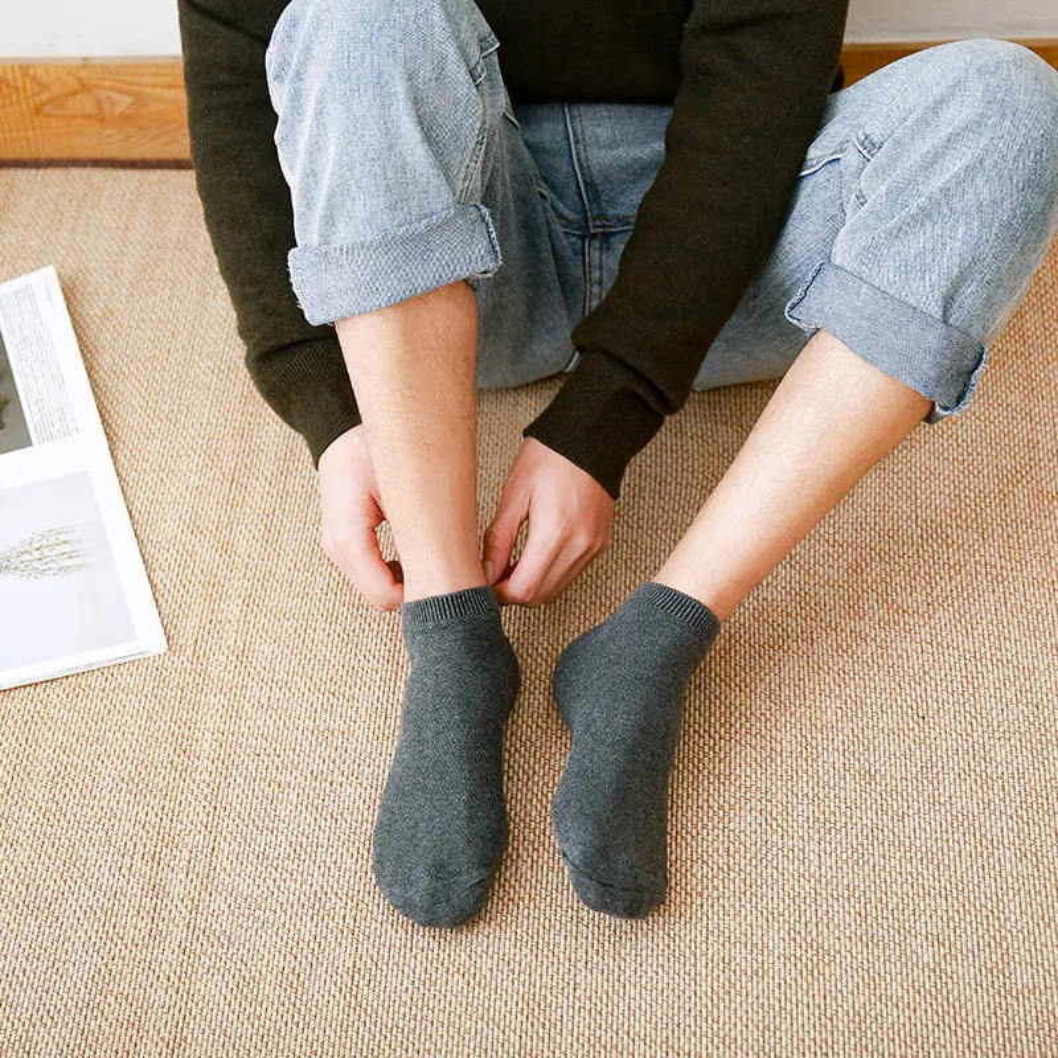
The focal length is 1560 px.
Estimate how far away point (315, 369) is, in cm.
122.5
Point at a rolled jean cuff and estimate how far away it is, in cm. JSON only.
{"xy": [393, 263], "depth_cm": 109.7}
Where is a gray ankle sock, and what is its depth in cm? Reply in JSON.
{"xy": [448, 759], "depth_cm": 117.5}
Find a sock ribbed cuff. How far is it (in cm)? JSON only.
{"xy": [448, 607], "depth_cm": 117.4}
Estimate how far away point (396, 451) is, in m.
1.15
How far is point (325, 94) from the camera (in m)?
1.09
